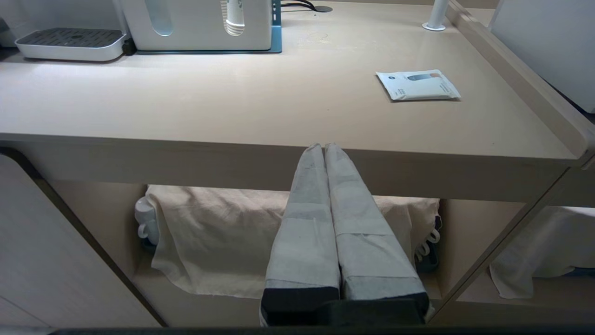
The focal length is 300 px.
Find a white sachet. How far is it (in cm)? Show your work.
Position in the image: (420, 85)
Edges: (385, 87), (452, 83)
Size in the image = √((452 − 385)² + (87 − 83)²) = 67 px
Physical size ≈ 12.0 cm
Depth = focal length × physical size / size in the image = 300 × 12.0 / 67 = 53.7 cm
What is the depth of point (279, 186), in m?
0.474
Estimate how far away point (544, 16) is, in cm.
54.5
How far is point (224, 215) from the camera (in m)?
0.750
